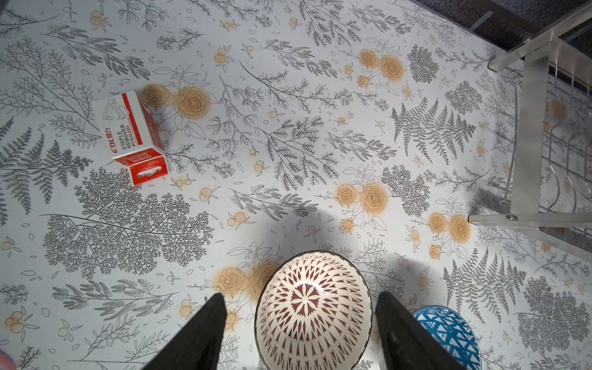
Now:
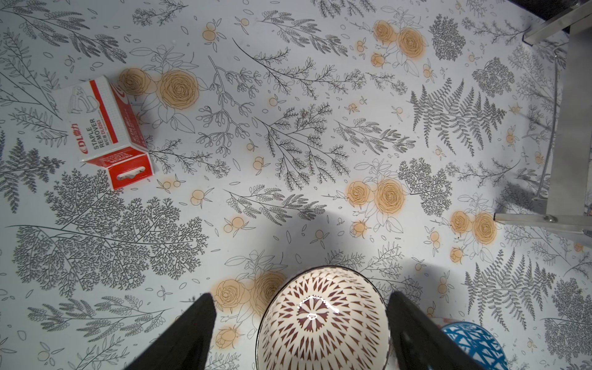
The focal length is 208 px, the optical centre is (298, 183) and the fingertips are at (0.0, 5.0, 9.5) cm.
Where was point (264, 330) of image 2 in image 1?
[260, 313]
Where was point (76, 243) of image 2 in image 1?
[98, 231]
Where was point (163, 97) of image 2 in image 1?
[179, 109]
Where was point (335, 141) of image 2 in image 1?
[326, 149]
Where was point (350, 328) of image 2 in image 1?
[338, 312]
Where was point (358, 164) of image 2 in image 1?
[346, 169]
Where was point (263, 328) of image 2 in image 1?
[260, 311]
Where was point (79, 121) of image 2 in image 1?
[111, 126]
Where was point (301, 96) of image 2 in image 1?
[297, 110]
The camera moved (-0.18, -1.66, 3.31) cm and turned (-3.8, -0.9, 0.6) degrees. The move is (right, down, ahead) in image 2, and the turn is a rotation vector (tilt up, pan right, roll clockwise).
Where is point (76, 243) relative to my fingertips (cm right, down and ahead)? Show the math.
Match in image 1: (98, 231)
Lens distortion: small
Corrected for the turn = (98, 231) rotated by (3.8, 0.9, -0.6) degrees = (107, 218)
Shift in x = 107 − 76 = 31 px
Pixels from centre = 107 − 298 = -191 px
Depth = (focal length × move right − pixels from centre × move ahead) ÷ shift = (208 × (-0.18) − (-191) × 3.31) ÷ 31 = (-37.44 − (-632.21)) ÷ 31 = 594.77 ÷ 31 = 19.2 cm
Right of the camera ≈ -20.7 cm
Down from the camera ≈ 5.2 cm
Offset = (right, down, depth) − fingertips = (-20.7, 5.2, 19.2) − (0.0, 5.0, 9.5) = (-20.7, 0.2, 9.7) cm
Is that point where the fingertips would close? no
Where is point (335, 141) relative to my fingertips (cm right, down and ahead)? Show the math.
Match in image 1: (326, 149)
Lens distortion: small
Corrected for the turn = (326, 149) rotated by (3.8, 0.9, -0.6) degrees = (329, 134)
Shift in y = 134 − 141 = -7 px, too small to triangulate
Depth ≈ 24.6 cm
Right of the camera ≈ 4.3 cm
Down from the camera ≈ -4.7 cm
Offset = (right, down, depth) − fingertips = (4.3, -4.7, 24.6) − (0.0, 5.0, 9.5) = (4.3, -9.7, 15.1) cm
Is that point where the fingertips would close? no
